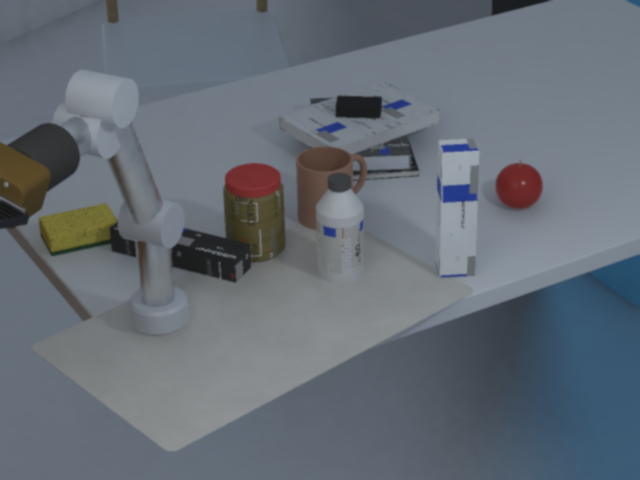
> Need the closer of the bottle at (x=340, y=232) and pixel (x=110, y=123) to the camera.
Of the bottle at (x=340, y=232) and pixel (x=110, y=123), the one in front from the camera's view is pixel (x=110, y=123).
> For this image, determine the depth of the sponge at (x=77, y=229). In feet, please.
The estimated depth of the sponge at (x=77, y=229) from the camera is 7.1 ft.
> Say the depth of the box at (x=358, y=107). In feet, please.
As far as I can tell, the box at (x=358, y=107) is 7.8 ft from the camera.
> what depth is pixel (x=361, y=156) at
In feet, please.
From where the picture was taken, pixel (x=361, y=156) is about 7.3 ft away.
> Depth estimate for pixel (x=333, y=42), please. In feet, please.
The distance from the camera to pixel (x=333, y=42) is 16.5 ft.
